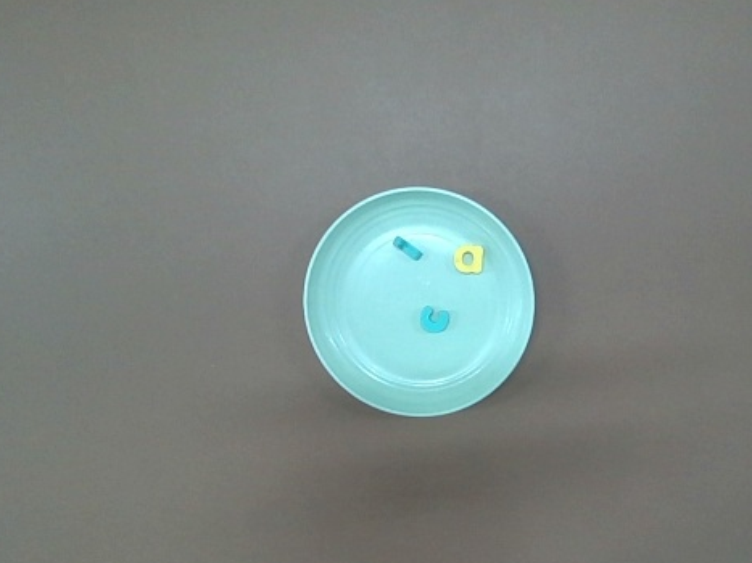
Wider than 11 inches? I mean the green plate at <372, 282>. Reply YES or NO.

NO

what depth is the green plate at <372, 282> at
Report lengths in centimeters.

55 centimeters

